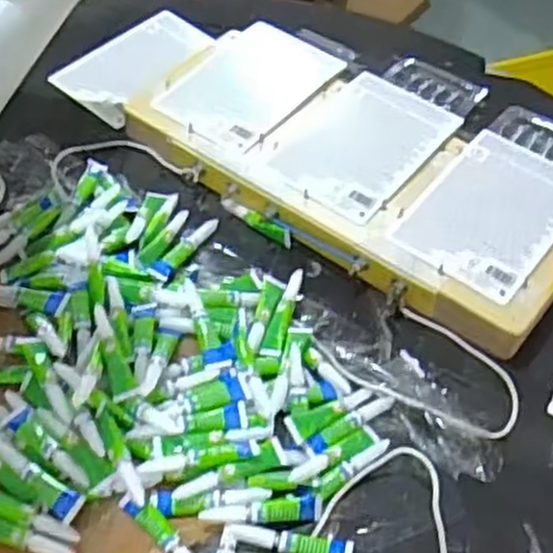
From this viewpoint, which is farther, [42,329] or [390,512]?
[42,329]

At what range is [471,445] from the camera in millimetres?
553

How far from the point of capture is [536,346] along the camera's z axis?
0.61 meters

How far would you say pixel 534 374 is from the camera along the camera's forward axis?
591 mm

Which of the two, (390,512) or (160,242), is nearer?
(390,512)

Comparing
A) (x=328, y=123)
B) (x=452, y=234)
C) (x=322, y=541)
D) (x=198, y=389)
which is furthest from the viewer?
(x=328, y=123)

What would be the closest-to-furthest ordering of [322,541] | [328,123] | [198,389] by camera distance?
[322,541], [198,389], [328,123]

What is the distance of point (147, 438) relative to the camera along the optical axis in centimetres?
52.5

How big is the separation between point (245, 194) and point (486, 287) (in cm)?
22.5

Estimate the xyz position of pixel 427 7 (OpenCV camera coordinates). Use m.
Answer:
(0.445, -0.793, 2.285)

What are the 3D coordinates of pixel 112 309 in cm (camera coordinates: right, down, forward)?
(-12.7, 2.6, 59.2)

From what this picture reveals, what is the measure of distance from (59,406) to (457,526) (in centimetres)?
29.2

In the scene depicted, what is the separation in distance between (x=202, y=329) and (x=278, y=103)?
0.26m

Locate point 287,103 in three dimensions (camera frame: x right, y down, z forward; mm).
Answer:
(11, -165, 739)

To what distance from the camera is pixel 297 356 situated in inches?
22.39

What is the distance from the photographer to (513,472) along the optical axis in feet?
1.77

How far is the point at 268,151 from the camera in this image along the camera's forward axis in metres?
0.69

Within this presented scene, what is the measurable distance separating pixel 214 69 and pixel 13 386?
1.216ft

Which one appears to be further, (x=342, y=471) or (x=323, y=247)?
(x=323, y=247)

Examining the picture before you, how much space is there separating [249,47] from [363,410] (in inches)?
16.25

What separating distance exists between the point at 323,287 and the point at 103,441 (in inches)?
8.98

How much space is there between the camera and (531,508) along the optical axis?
523 millimetres

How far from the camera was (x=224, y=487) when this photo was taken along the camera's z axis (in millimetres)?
515
